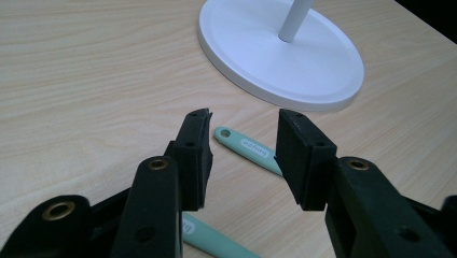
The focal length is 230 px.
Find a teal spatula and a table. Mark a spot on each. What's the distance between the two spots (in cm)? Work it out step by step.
Teal spatula: pixel (248, 149), depth ≈ 18.1 cm
Table: pixel (81, 69), depth ≈ 19.5 cm
Difference across the image ≈ 15.4 cm
Depth difference = 19.5 − 18.1 = 1.4 cm
Distance = √(difference across the image² + depth difference²) = √(15.4² + 1.4²) = 15.5 cm
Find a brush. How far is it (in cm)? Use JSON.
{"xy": [216, 240], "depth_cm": 14.0}
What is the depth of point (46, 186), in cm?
14.0
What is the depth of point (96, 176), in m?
0.15
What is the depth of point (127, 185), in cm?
15.2
